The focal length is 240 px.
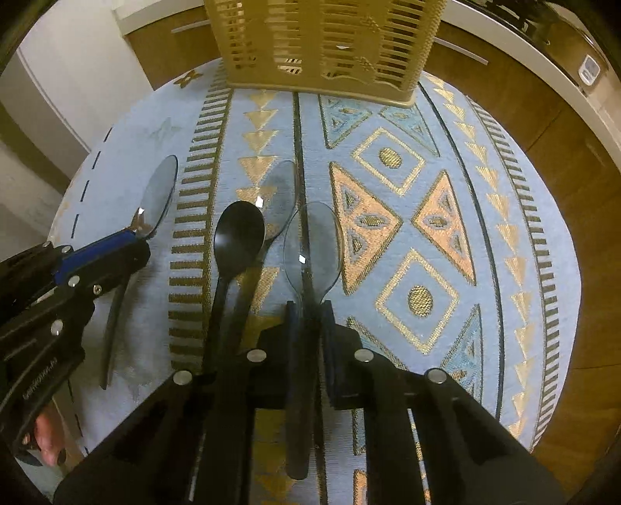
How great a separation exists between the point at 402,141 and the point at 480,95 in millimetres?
384

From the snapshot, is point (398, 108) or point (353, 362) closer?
point (353, 362)

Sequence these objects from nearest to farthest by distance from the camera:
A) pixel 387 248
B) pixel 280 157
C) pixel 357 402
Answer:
pixel 357 402
pixel 387 248
pixel 280 157

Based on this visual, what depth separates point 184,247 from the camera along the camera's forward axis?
5.60 inches

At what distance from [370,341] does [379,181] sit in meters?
0.102

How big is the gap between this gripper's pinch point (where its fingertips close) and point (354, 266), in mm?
39

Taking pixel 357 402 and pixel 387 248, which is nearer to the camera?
pixel 357 402

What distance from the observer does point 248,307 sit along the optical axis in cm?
13.1

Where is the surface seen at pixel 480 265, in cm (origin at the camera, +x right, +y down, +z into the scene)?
(11.9, 0.8, 13.5)

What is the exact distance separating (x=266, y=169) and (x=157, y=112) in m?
0.170

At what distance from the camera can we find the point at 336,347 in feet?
0.285

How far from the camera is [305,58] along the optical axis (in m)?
0.148

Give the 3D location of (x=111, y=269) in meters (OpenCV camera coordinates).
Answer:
(-0.098, 0.008, 0.088)

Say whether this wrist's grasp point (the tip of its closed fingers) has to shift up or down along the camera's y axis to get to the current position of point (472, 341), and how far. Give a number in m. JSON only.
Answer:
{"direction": "down", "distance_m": 0.021}

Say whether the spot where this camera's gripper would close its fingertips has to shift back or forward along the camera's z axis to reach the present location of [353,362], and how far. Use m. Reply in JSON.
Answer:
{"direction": "back", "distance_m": 0.050}

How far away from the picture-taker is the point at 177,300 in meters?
0.132

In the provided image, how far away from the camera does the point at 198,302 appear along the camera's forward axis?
0.434 ft

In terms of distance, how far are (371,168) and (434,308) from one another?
0.102 metres

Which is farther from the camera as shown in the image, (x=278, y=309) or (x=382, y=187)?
(x=382, y=187)

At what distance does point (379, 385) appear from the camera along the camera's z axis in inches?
2.59

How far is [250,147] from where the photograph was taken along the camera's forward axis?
6.45 inches

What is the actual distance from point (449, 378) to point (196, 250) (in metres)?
0.151

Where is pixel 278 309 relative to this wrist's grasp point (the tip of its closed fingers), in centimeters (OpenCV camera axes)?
(-1.8, -0.5, 0.1)

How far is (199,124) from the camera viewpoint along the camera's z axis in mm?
176

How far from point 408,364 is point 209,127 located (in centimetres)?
23.2

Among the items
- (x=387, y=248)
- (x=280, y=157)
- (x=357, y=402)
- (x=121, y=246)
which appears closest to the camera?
(x=357, y=402)

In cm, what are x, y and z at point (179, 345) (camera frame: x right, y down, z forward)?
(-8.1, 5.7, 12.4)
